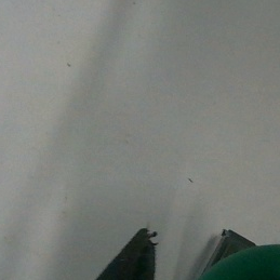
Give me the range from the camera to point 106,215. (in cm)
Around 14.4 cm.
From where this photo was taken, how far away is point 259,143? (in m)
I'd say 0.146 m.
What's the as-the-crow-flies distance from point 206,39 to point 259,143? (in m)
Close to 0.043 m.
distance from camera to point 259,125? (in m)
Maybe 0.148 m.
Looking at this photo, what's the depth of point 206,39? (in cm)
I'd estimate 15.8 cm.
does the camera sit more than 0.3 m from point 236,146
no
